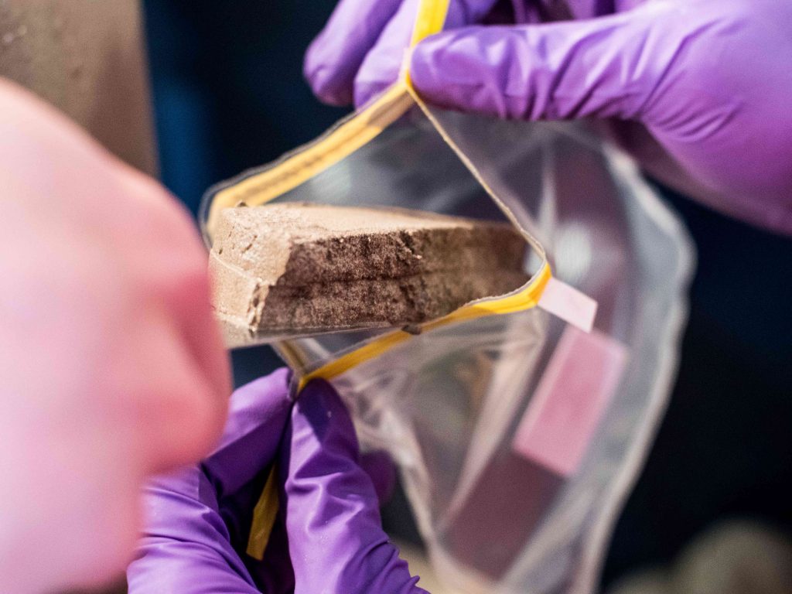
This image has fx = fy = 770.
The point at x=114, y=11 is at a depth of 289 millimeters.
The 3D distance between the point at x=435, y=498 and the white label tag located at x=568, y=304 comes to 99 millimeters.
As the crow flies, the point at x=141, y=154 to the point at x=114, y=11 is 56 millimeters.
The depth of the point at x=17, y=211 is 118 millimeters.
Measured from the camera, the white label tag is 224 millimeters away.
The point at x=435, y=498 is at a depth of 281 millimeters.
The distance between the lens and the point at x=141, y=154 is 318 millimeters.
